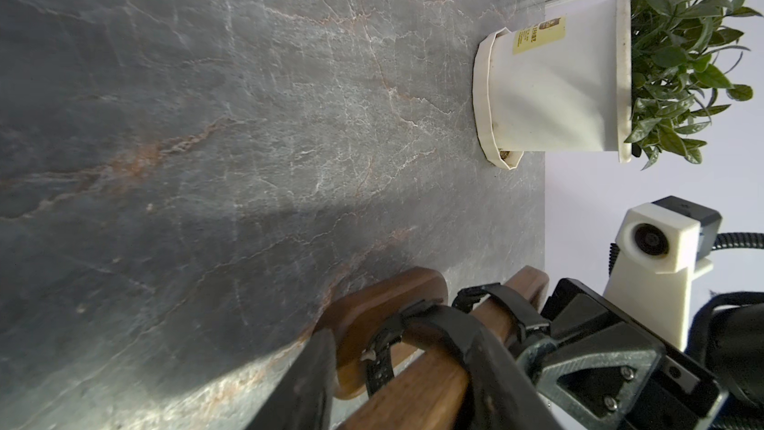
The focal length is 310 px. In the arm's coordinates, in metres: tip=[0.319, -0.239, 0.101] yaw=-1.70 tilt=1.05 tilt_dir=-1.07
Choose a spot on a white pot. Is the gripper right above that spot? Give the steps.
White pot: at (552, 72)
Where the gripper would land: (251, 298)
Offset right in the picture ≈ 0.244 m
Offset up in the picture ≈ 0.157 m
Picture right, in the arm's axes = (cos(yaw), sin(yaw)) = (cos(-1.70), sin(-1.70)) = (-0.129, -0.992)
Picture up, in the arm's axes = (-sin(yaw), cos(yaw)) = (0.992, -0.129)
Move = offset right × picture right + offset up × picture up = 0.244 × (-0.129, -0.992) + 0.157 × (0.992, -0.129) = (0.124, -0.262) m
New position = tip + move = (0.319, -0.239) + (0.124, -0.262) = (0.443, -0.501) m
Length of the move = √(0.124² + (-0.262)²) = 0.290 m
Lined up (within 0.02 m)? 0.290 ≥ 0.02, so no
